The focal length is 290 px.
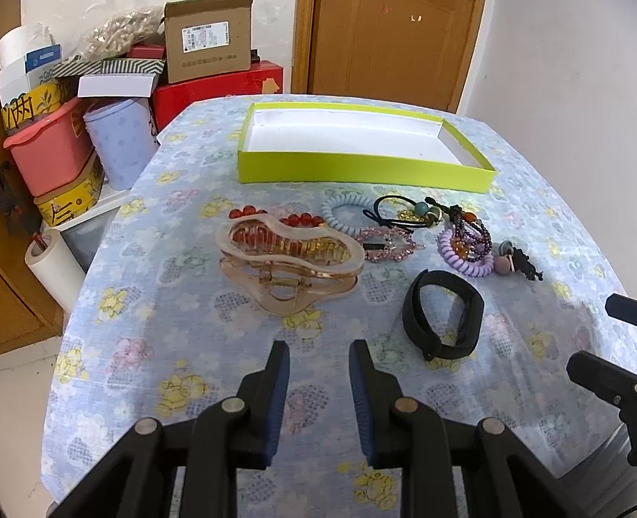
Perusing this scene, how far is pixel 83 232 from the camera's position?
2.194 feet

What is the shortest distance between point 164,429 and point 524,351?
0.725 ft

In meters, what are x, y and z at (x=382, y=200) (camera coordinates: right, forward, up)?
(0.060, 0.265, 0.054)

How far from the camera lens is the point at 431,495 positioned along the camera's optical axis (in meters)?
0.04

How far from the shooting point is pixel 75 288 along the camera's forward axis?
0.63 m

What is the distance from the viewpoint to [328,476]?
0.374ft

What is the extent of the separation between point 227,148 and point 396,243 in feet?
0.75

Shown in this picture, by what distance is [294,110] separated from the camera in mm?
357

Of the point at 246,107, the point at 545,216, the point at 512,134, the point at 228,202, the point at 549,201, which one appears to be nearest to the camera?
the point at 228,202

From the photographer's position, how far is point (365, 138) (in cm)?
35.4

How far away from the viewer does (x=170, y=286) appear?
18.3cm

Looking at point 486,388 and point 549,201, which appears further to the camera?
point 549,201

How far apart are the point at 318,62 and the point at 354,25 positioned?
0.21m

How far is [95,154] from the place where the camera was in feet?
2.15

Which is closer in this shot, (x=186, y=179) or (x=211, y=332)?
(x=211, y=332)

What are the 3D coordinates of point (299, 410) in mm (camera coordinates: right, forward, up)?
(-10, 138, -79)

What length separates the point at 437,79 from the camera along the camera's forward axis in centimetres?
112.6

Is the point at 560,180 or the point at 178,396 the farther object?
the point at 560,180

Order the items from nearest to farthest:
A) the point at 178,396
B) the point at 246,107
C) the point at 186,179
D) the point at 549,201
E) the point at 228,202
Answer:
the point at 178,396
the point at 228,202
the point at 186,179
the point at 549,201
the point at 246,107

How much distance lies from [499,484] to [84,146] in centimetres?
96.0

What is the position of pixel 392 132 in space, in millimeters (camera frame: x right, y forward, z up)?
(106, 382, 182)

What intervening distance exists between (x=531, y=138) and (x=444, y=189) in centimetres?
122.8

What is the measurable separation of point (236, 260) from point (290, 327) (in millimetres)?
51
